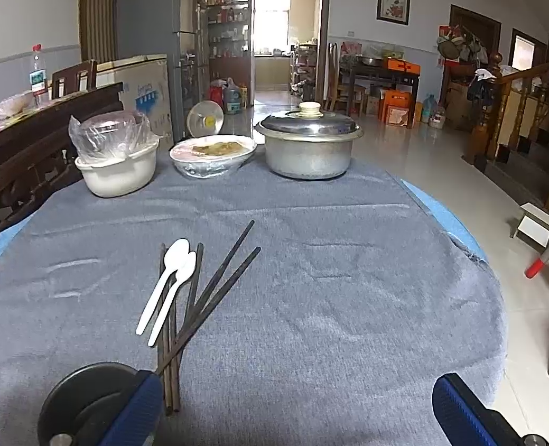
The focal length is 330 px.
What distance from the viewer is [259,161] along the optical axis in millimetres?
731

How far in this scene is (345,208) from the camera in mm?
537

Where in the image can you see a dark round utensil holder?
[99,402]

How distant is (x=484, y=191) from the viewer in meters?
2.23

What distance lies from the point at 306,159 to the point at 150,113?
1991 millimetres

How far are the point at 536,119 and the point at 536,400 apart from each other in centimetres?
299.5

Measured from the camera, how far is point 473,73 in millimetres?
3965

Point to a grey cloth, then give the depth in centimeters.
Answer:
[343,328], 31.2 centimeters

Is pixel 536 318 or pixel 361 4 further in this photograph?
pixel 361 4

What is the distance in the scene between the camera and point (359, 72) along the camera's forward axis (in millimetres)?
3812

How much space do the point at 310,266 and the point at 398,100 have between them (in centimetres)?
414.4

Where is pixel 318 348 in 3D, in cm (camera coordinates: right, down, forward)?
(4.2, 11.9, 29.2)

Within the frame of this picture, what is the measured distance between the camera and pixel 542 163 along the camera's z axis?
2.20 m

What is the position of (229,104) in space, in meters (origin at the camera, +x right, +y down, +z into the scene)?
(-0.615, -1.606, 4.141)

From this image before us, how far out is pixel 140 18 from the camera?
2383 millimetres

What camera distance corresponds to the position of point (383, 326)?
0.32 m

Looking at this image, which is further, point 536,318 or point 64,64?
point 64,64

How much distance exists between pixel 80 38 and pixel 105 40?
379 mm

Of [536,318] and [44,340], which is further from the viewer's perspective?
[536,318]
